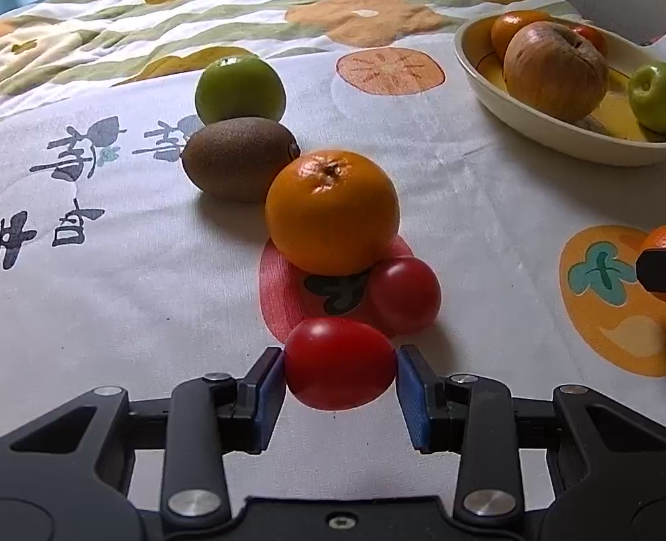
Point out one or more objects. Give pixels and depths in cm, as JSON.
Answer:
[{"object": "oval red tomato", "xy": [339, 363], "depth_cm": 14.0}]

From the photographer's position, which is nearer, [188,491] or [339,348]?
[188,491]

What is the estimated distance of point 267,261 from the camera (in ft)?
0.803

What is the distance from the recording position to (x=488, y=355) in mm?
209

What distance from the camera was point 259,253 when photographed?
248mm

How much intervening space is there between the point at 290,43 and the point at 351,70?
18.50 inches

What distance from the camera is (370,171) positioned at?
0.216 meters

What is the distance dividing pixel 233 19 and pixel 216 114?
2.292ft

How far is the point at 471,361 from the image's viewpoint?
0.207m

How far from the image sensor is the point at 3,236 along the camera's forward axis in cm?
25.8

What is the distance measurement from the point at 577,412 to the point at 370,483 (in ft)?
0.352

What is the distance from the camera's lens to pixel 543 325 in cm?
21.7

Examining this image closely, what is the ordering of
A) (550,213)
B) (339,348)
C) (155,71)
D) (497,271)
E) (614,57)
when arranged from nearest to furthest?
(339,348) → (497,271) → (550,213) → (614,57) → (155,71)

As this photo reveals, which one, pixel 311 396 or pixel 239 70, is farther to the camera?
pixel 239 70

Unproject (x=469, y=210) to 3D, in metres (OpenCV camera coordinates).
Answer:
(0.075, -0.033, 0.266)

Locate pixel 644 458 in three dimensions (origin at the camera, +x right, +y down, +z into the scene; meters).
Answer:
(0.050, 0.031, 0.066)

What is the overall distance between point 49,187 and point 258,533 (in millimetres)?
300

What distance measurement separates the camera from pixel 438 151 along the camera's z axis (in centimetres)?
29.8
